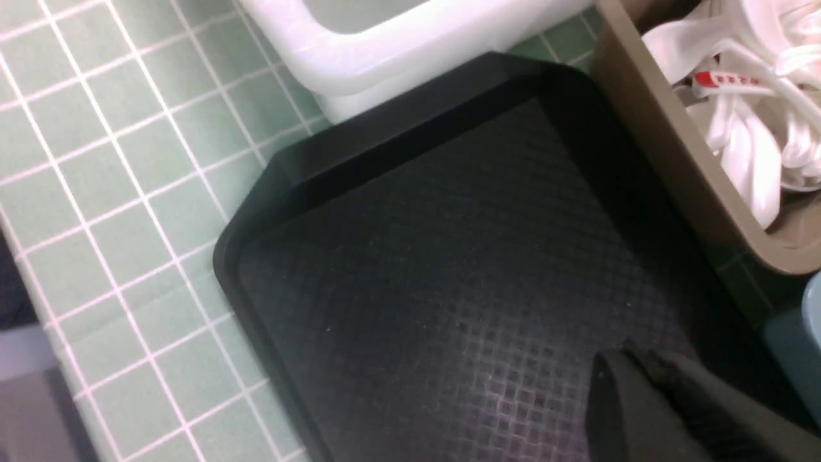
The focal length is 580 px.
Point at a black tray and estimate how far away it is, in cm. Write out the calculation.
Pixel: (449, 256)
Edges: (288, 415), (683, 218)
Size in pixels = sqrt((683 - 288)^2 + (415 - 218)^2) = 441 px
Physical size: about 30.6 cm
Depth = focal length * physical size / size in pixels = 580 * 30.6 / 441 = 40.2 cm
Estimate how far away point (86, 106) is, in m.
0.397
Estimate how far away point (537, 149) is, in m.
0.435
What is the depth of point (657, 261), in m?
0.429
